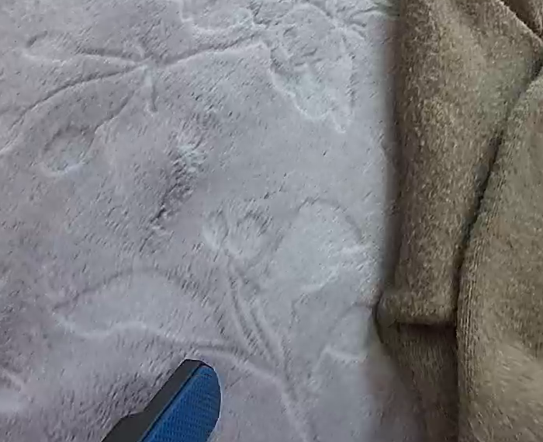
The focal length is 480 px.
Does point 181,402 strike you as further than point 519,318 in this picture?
No

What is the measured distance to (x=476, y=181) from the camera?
0.532ft

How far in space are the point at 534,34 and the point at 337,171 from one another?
0.140m

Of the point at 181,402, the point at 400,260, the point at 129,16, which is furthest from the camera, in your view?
the point at 400,260

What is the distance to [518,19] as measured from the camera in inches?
7.36

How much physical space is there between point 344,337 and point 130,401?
2.66 inches

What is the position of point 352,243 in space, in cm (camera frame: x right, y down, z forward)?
(2.5, 0.7, 14.9)

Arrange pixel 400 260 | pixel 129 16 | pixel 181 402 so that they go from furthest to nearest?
pixel 400 260
pixel 129 16
pixel 181 402

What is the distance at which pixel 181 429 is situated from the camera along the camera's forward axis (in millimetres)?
99

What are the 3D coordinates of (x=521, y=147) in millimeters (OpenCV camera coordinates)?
(95, -29, 165)

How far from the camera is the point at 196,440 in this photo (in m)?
0.105

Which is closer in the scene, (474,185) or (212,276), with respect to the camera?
(212,276)

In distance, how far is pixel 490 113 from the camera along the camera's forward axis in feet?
0.562

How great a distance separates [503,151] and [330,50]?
74mm

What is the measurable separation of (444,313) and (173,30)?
0.398ft

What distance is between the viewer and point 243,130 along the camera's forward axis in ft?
0.453

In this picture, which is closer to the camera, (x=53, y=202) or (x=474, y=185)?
(x=53, y=202)

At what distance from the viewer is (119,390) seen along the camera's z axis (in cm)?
11.4

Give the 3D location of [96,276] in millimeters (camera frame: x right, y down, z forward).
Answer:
(-45, 13, 117)

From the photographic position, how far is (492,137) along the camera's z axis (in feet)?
0.560

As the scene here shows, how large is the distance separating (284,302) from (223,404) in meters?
0.034

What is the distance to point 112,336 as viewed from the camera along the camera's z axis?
0.116m

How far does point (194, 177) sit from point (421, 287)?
7.7 centimetres
